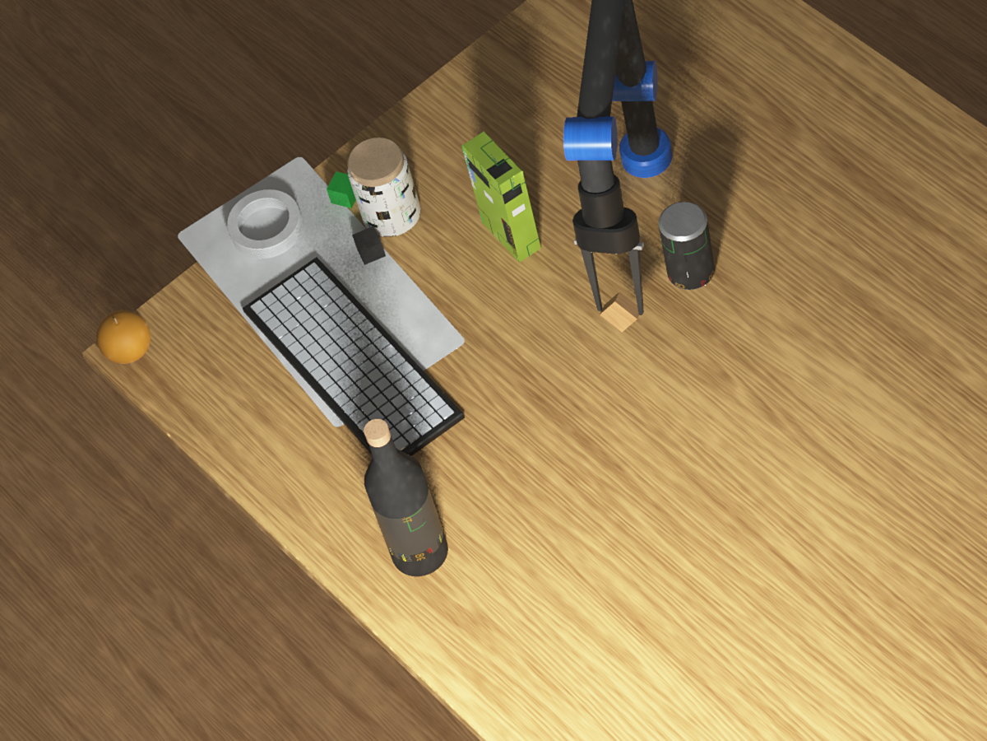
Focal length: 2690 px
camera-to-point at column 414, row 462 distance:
3.38 meters
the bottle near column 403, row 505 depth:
3.37 meters
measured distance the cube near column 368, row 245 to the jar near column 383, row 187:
0.10 meters
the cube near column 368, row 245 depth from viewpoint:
3.79 meters
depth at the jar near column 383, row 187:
3.74 meters
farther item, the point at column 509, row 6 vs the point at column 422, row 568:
the point at column 509, row 6
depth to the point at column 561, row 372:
3.66 meters
